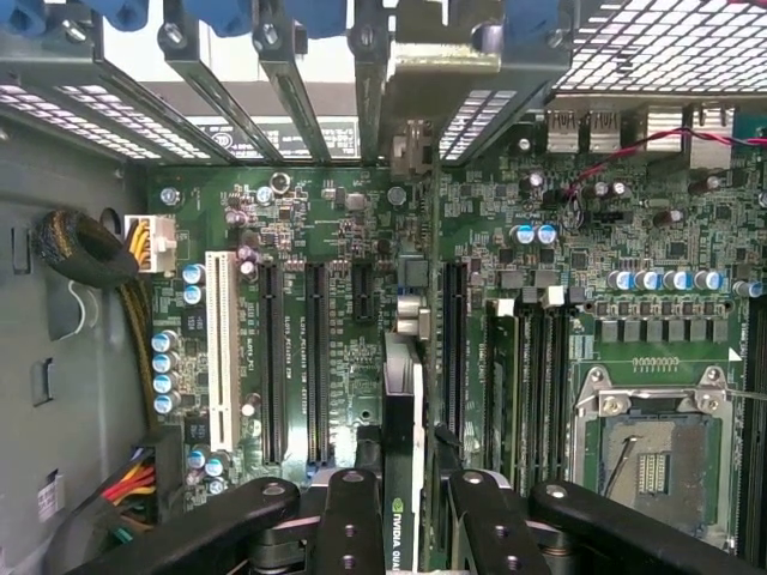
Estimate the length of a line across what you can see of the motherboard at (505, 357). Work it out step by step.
True size: about 27.2 cm
Edges: (157, 375), (746, 346)
Size in pixels = sqrt((746 - 157)^2 + (375 - 346)^2) = 590 px
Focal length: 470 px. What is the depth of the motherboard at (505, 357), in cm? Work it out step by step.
Depth = focal length * true size / size in pixels = 470 * 27.2 / 590 = 21.7 cm
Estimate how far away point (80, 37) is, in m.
0.099
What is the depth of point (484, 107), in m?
0.131
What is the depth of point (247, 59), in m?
0.106
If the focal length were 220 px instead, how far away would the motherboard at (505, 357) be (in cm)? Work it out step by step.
Depth = focal length * true size / size in pixels = 220 * 27.2 / 590 = 10.1 cm
